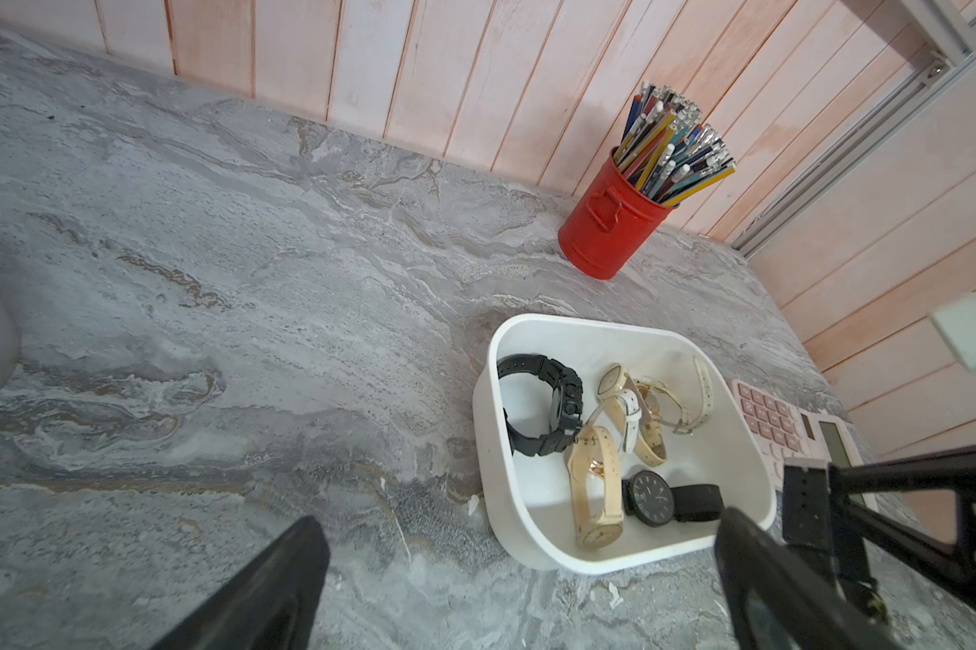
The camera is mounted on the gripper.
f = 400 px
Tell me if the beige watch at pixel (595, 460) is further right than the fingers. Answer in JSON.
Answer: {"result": true}
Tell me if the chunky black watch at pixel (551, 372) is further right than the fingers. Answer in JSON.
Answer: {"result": true}
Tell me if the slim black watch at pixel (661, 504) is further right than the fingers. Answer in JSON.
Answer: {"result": true}
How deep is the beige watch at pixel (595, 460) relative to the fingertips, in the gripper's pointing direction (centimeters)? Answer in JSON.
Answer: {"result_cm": 14.7}
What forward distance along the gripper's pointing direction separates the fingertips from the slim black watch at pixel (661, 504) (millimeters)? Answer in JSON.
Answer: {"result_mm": 152}
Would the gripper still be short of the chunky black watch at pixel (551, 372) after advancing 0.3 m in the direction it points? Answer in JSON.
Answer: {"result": false}
